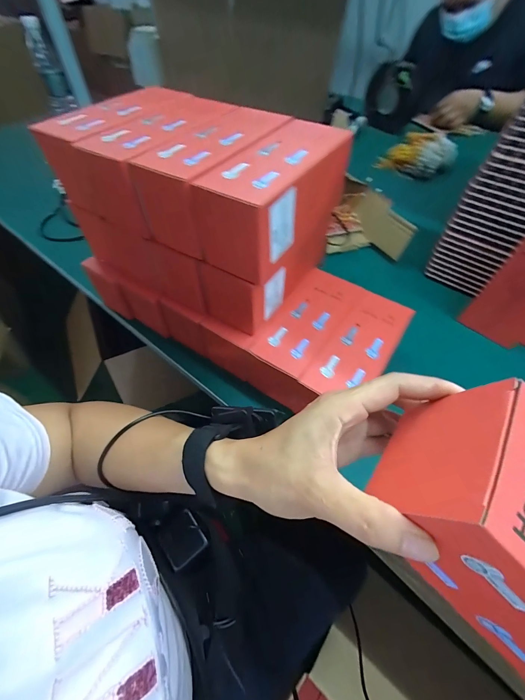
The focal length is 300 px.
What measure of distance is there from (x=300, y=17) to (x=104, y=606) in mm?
1006

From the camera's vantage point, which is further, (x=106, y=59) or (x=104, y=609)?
(x=106, y=59)

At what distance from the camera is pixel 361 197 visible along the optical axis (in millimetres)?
608

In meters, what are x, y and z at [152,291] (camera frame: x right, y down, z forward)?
(-0.157, -0.082, 0.420)

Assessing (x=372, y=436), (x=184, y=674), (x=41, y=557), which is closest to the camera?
(x=41, y=557)

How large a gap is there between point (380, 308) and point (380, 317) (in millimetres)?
15

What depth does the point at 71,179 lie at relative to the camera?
351 mm

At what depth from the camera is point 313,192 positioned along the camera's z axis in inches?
12.01

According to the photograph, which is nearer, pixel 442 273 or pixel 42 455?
pixel 42 455

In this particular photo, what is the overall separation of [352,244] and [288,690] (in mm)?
759

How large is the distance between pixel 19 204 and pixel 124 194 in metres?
0.555

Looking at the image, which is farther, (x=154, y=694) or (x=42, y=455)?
(x=42, y=455)

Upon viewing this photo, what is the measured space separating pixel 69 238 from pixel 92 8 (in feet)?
4.413

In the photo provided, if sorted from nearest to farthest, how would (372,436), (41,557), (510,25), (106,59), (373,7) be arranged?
(41,557) < (372,436) < (373,7) < (510,25) < (106,59)

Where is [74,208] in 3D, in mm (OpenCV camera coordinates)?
(-250, -188, 393)

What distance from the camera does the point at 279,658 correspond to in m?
0.441

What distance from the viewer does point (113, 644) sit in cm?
17.5

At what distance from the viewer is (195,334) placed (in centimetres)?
42.0

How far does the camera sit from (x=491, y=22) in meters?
0.786

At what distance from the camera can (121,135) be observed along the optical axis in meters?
0.317

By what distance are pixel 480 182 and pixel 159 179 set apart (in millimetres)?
443

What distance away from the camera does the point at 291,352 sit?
0.360m

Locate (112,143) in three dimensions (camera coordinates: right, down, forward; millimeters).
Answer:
(-153, -210, 302)
